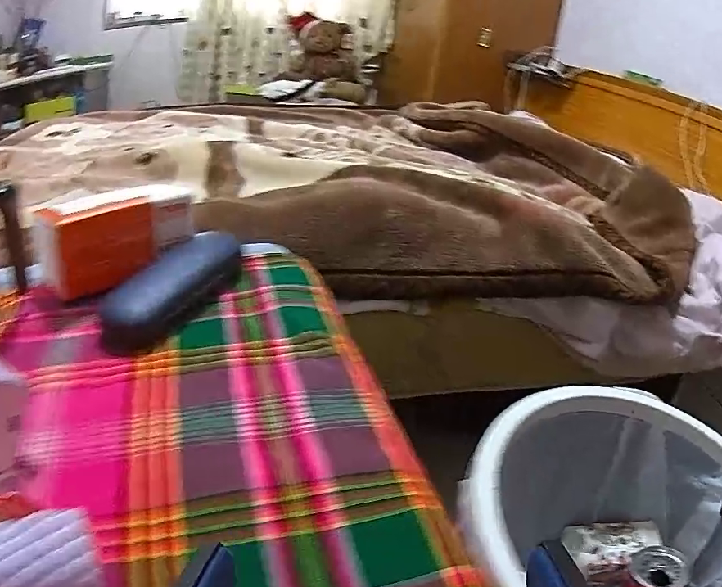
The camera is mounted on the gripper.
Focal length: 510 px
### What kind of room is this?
A bedroom

### i need the depth for the plaid cloth at pixel 268,496
Give it in inches.
The camera is 8.7 inches from the plaid cloth at pixel 268,496.

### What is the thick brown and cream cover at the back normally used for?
It is a blanket, used to keep someone warm while they sleep or rest.

### Identify whichever of the point at pixel 660,578 and the dark case at pixel 169,287 lies farther from the camera.
The dark case is the more distant one.

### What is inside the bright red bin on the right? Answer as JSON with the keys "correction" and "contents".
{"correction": "The bin is white or light grey, not bright red", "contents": "Some discarded items, including a patterned piece and a clear round item"}

